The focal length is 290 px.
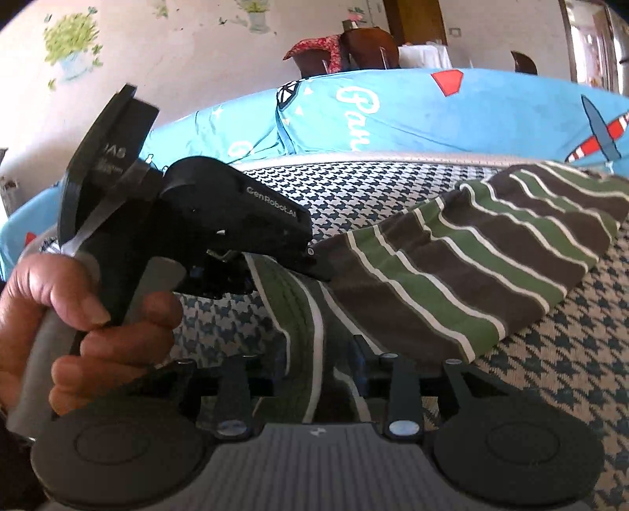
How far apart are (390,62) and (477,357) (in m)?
1.598

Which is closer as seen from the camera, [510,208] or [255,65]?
[510,208]

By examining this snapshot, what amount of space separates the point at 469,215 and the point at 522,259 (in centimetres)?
8.0

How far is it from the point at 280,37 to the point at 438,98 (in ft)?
6.098

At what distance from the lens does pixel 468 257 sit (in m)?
0.227

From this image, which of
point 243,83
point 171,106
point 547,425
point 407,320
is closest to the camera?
point 547,425

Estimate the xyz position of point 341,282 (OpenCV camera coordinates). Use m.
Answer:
(0.020, 0.008, 0.240)

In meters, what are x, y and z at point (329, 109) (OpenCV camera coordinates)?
(0.025, -0.319, 0.510)

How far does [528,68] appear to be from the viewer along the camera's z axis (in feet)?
4.783

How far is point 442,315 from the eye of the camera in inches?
7.40

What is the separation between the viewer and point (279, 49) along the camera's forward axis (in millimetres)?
1610

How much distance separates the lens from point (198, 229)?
148 millimetres

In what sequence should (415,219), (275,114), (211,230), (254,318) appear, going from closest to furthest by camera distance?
1. (211,230)
2. (254,318)
3. (415,219)
4. (275,114)

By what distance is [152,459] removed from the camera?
41 mm

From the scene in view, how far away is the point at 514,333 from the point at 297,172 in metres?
0.443

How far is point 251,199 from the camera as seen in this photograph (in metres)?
0.140

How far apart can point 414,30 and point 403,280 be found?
4488 mm

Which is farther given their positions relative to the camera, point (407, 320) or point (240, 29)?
point (240, 29)

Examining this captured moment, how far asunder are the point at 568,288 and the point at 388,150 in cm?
40.8

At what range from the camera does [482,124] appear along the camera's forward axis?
1.301ft

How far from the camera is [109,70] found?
36.68 inches

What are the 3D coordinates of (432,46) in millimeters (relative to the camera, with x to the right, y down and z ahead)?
(746, -1460, 1358)

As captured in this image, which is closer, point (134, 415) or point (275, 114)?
point (134, 415)
